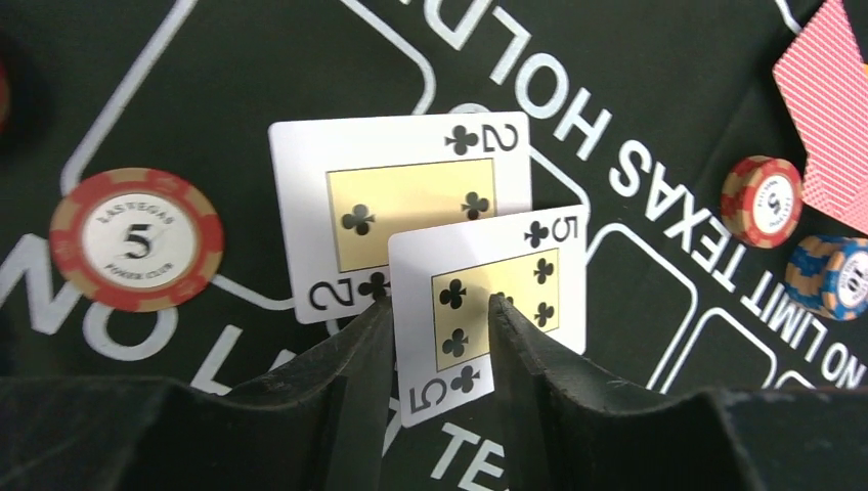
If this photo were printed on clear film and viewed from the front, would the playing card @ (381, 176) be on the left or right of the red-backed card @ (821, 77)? Left
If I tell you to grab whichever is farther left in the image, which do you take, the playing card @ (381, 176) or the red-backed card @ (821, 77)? The playing card
